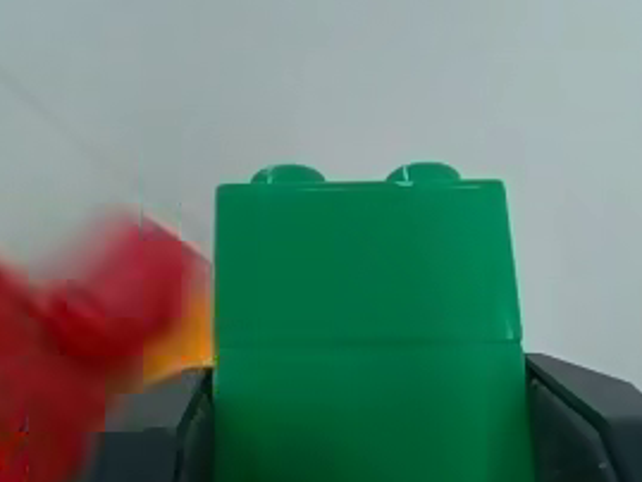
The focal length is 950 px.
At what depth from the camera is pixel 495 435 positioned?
3.55 inches

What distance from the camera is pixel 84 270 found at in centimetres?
25.5

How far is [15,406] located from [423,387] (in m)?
0.167

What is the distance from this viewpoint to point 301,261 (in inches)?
3.80

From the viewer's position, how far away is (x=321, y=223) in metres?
0.098

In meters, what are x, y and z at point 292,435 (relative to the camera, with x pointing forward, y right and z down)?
(0.090, -0.003, 0.019)

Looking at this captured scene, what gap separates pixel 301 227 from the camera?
3.86 inches

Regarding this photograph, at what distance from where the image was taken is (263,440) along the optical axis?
90mm

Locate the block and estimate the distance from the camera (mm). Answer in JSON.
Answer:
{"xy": [371, 368], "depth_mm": 92}

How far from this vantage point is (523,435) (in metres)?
0.090

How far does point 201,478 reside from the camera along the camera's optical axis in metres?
0.080

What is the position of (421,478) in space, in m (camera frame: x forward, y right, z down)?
(0.089, 0.010, 0.023)
